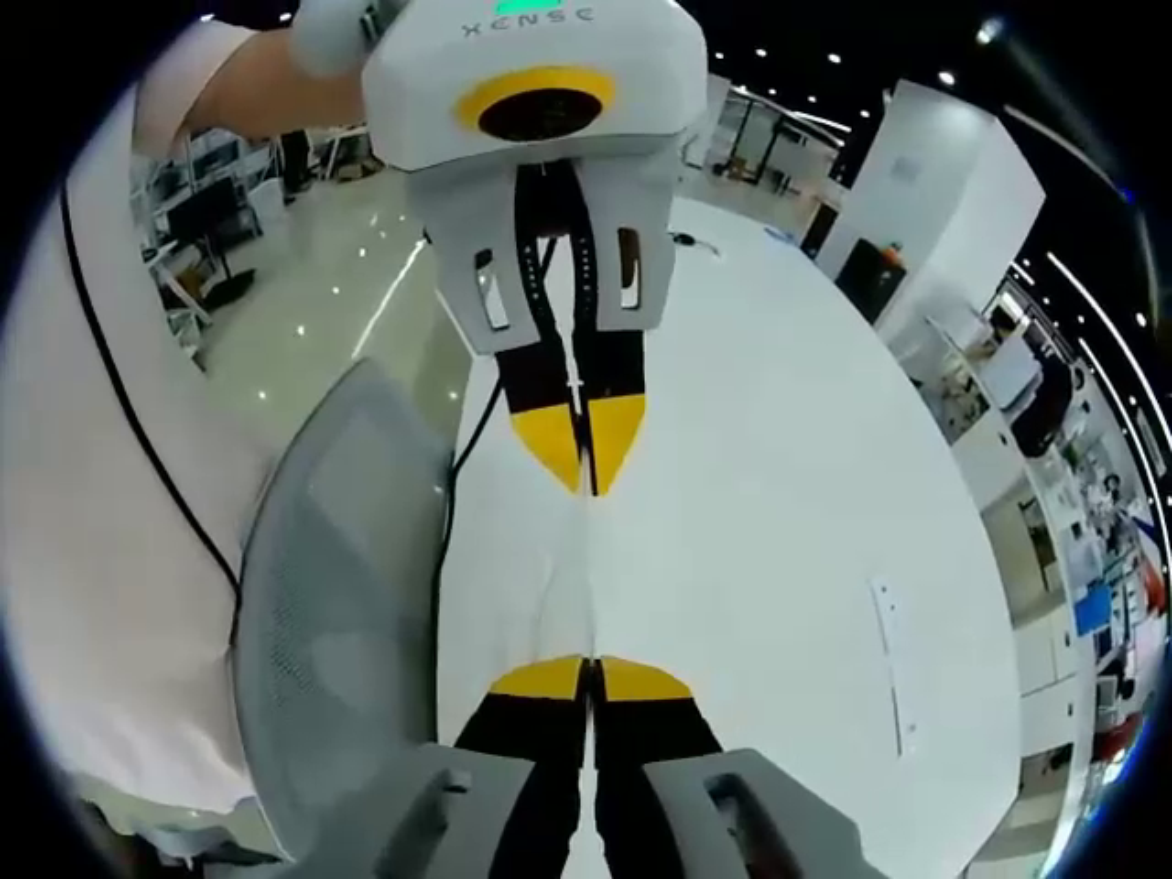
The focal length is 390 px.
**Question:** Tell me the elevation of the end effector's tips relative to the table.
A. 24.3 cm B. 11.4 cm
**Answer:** A

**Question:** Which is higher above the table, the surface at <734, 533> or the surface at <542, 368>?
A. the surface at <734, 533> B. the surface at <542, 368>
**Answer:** B

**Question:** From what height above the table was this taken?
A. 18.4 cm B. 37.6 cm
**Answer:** B

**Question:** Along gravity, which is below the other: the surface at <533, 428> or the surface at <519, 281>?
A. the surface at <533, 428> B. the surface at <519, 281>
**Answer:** A

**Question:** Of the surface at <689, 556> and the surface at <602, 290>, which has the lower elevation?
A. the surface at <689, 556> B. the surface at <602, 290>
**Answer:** A

